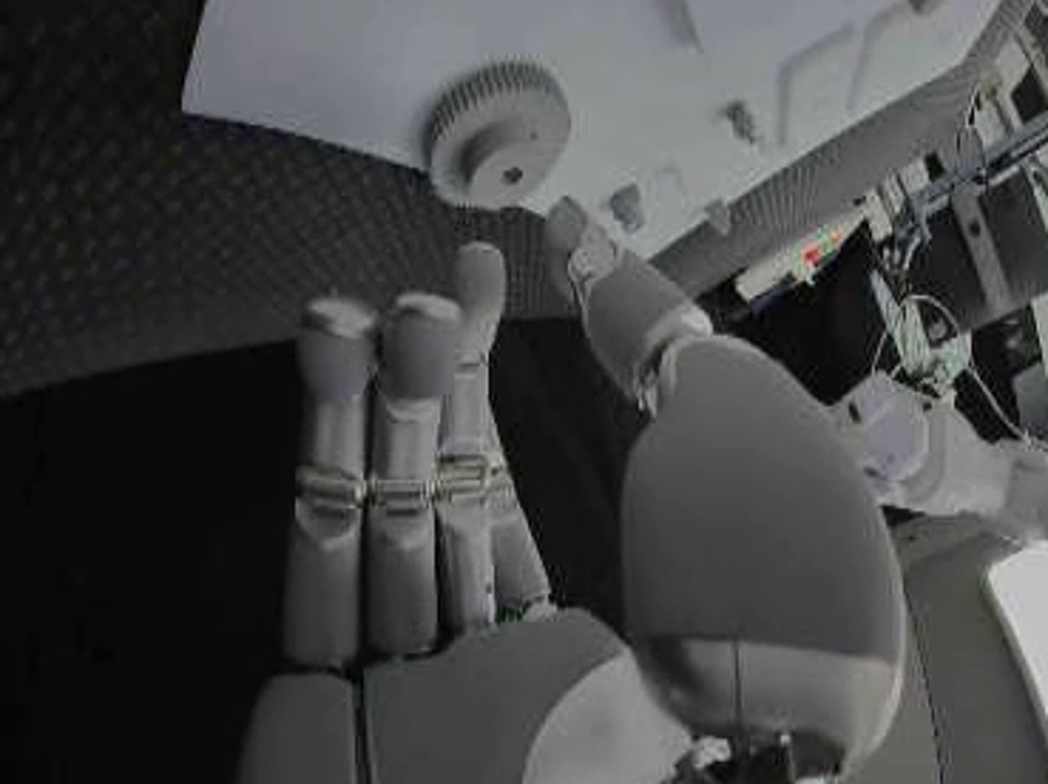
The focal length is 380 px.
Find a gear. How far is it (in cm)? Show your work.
Location: (498, 132)
Endpoints: (498, 66), (498, 208)
Apparent size = 208 - 66 = 142 px
Physical size ~ 4.8 cm
Distance = focal length * physical size / apparent size = 380 * 4.8 / 142 = 12.8 cm
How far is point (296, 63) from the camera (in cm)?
8.1
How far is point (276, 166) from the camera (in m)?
0.110
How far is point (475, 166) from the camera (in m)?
0.130
